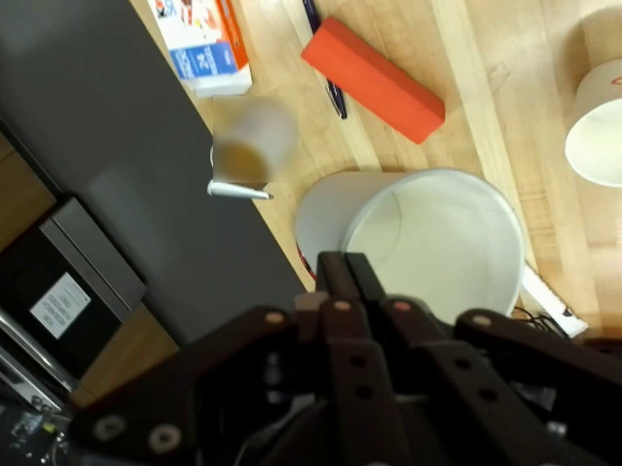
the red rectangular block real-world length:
5.8 inches
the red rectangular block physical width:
1.8 inches
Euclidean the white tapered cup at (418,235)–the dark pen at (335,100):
12.1 inches
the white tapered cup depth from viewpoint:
9.4 inches
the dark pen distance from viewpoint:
20.1 inches
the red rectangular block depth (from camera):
17.5 inches
